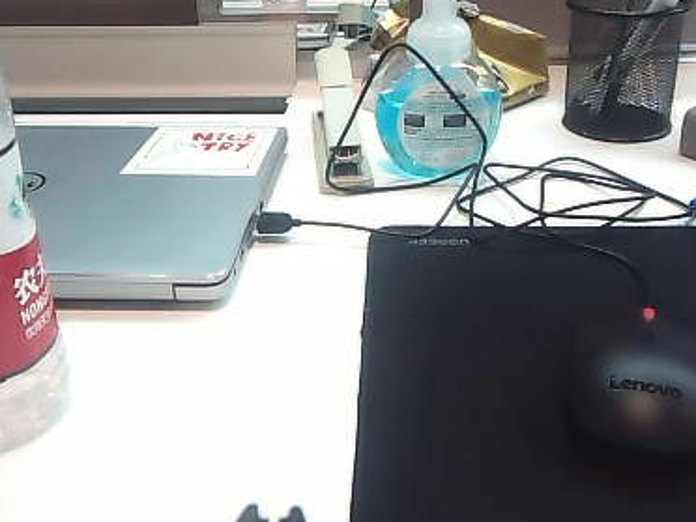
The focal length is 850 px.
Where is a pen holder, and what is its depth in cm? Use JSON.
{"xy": [625, 66], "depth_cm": 63.0}
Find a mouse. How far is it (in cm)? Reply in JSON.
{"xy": [644, 388], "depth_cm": 33.4}
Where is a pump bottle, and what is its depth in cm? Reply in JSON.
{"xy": [438, 101], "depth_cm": 56.8}
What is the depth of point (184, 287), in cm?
44.2
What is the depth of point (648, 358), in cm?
34.8
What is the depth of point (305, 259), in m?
0.50
